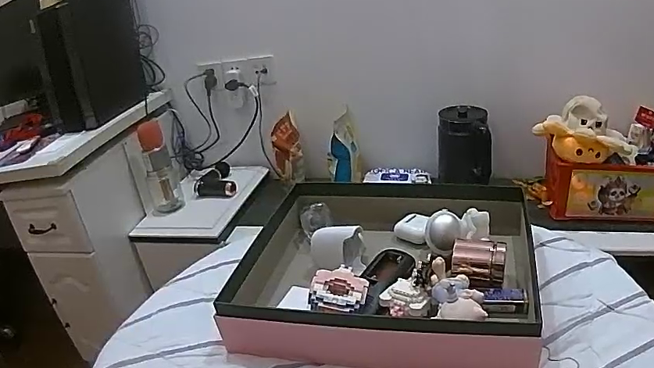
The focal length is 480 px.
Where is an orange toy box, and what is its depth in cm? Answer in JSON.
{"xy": [612, 184], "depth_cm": 108.7}
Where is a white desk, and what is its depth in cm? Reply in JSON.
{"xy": [30, 168], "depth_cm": 92.4}
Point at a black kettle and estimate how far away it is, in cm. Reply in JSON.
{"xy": [463, 145], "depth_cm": 118.9}
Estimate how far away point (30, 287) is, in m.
1.742
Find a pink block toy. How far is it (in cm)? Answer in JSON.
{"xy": [337, 290], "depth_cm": 43.8}
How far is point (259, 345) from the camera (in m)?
0.413
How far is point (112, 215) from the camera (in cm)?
112.3
